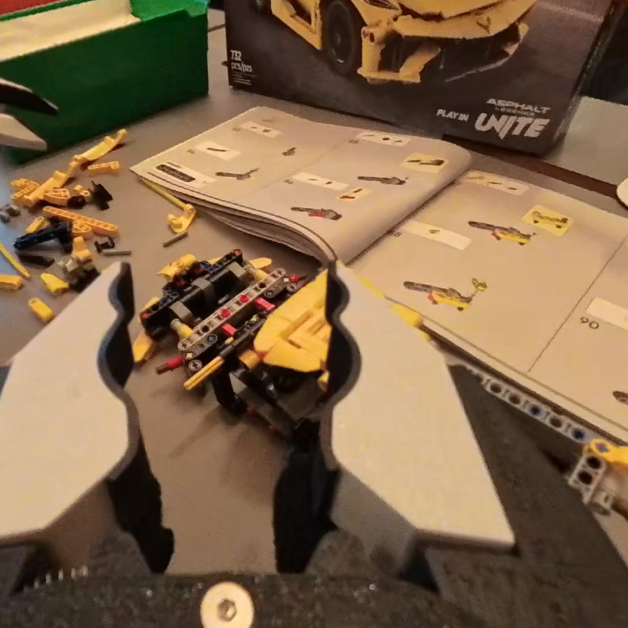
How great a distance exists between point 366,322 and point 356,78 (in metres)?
0.447

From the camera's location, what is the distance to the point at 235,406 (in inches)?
9.26

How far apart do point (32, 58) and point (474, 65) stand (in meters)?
0.414

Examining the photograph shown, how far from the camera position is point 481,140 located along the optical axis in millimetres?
449

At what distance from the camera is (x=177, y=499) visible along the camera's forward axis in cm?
20.5

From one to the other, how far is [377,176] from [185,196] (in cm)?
16.9

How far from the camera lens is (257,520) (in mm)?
202

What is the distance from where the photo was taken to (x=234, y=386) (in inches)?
9.44

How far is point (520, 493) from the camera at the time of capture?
0.073 meters

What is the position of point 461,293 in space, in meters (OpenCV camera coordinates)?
(0.090, -0.013, 0.305)

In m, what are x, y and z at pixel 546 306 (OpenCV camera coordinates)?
(0.138, -0.005, 0.303)

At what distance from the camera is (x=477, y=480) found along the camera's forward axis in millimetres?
74

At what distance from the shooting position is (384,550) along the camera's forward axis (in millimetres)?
70

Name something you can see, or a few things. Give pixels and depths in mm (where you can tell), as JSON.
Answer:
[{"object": "open instruction booklet", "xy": [475, 241], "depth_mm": 341}, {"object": "half-built car chassis", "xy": [221, 331]}, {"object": "green bin", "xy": [109, 61], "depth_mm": 438}]
